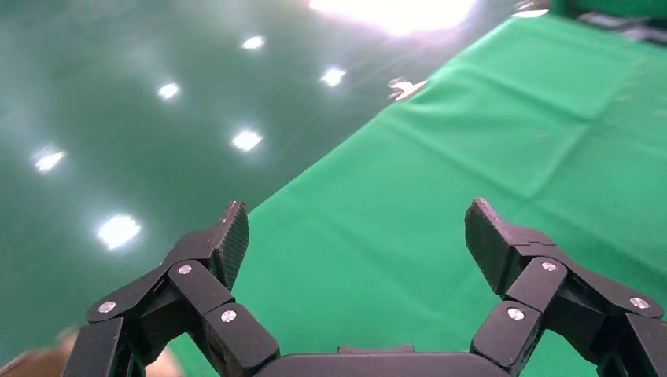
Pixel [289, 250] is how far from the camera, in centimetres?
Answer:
52.6 centimetres
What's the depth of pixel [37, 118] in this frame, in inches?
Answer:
26.2 inches
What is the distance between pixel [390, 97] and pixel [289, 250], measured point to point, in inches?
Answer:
15.6 inches
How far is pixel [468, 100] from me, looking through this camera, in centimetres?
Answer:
71.6 centimetres
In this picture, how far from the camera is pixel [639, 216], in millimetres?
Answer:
561 millimetres
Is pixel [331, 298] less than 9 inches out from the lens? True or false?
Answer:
false
